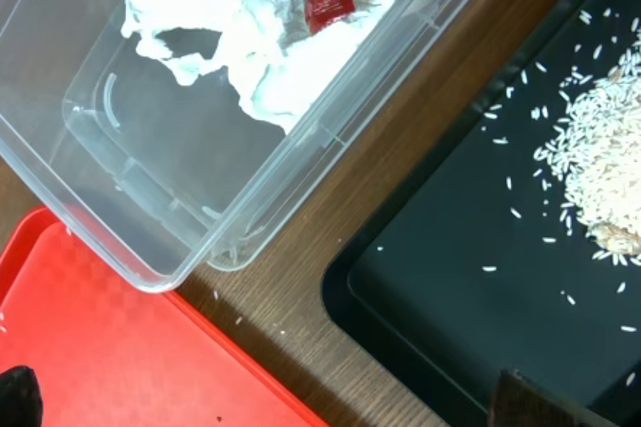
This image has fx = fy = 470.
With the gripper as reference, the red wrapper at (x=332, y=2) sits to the right.
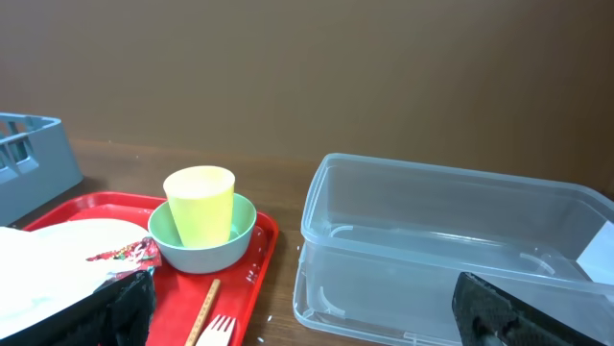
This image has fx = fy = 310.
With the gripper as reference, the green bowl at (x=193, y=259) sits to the left.
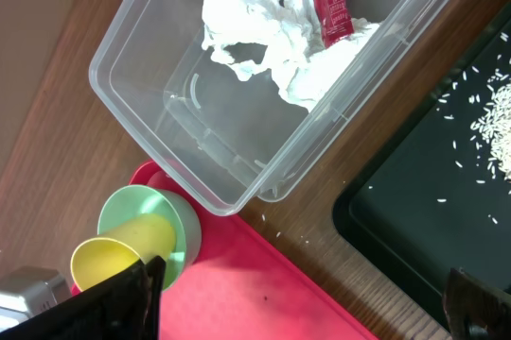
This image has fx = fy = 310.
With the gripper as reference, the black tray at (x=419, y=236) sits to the right.
